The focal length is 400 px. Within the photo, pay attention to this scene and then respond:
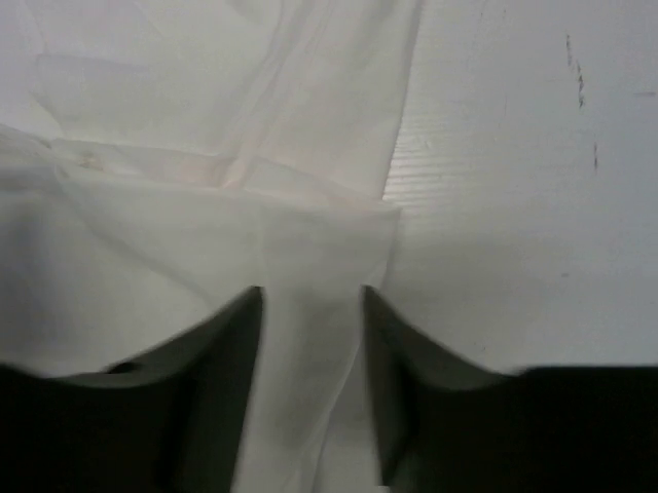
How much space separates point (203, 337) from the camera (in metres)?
0.094

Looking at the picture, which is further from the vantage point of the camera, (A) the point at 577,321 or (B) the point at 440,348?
(A) the point at 577,321

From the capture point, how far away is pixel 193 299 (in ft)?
0.712

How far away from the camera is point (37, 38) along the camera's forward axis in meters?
0.210

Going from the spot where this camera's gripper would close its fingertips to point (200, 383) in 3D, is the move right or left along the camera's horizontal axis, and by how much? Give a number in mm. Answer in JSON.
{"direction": "left", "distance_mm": 17}

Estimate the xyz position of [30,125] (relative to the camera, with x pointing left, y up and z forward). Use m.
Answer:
(0.161, 0.068, 0.214)

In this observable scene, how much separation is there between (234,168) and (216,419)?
0.151 metres

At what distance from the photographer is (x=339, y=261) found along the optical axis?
8.36 inches

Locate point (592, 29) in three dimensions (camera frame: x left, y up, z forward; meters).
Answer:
(-0.130, 0.110, 0.196)

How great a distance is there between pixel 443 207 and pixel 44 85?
22.1cm

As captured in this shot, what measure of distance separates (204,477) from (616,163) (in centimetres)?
22.8

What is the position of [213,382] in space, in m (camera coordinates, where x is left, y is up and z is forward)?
(0.023, -0.026, 0.081)

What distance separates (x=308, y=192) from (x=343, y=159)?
0.081 feet

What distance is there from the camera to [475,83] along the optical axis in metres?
0.201

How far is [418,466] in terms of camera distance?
6.4cm

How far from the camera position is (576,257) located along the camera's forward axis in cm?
20.7

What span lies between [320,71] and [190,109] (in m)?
0.070

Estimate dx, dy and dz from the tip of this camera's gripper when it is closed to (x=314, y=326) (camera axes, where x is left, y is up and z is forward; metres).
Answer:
(0.002, -0.023, 0.067)

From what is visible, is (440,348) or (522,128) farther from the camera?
(522,128)

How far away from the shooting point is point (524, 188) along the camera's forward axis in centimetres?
20.5

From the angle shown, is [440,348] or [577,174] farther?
[577,174]

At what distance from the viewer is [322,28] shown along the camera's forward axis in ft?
0.664

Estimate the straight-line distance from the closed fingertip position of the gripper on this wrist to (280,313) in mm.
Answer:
72

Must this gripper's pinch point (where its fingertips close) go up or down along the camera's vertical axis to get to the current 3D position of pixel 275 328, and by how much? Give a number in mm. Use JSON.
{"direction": "down", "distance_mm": 24}

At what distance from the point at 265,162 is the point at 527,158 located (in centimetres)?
13.4
